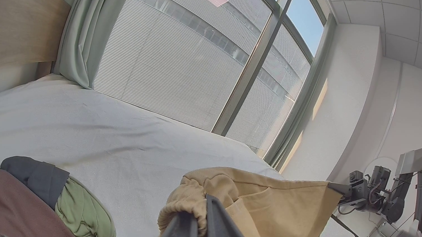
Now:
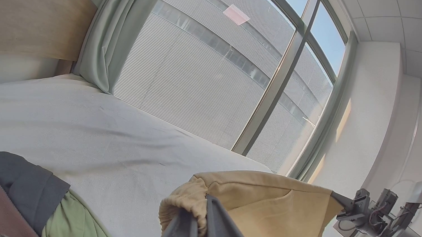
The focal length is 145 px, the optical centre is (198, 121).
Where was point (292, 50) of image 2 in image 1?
[268, 31]
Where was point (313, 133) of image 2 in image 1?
[291, 110]
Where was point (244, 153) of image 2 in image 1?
[224, 132]
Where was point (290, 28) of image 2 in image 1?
[267, 10]
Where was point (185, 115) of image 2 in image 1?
[165, 100]
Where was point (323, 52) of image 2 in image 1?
[301, 32]
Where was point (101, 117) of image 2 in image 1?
[86, 113]
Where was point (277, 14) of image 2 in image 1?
out of view
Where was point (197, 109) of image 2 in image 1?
[176, 94]
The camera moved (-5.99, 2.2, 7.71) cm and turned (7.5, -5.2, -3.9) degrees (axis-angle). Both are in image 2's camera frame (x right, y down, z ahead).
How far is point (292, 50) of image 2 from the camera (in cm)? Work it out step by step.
Match in image 1: (268, 31)
Lens distortion: too large to triangulate
Depth by eye: about 131.5 cm
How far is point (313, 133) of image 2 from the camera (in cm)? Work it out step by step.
Match in image 1: (291, 110)
Lens distortion: too large to triangulate
Depth by eye: about 165.0 cm
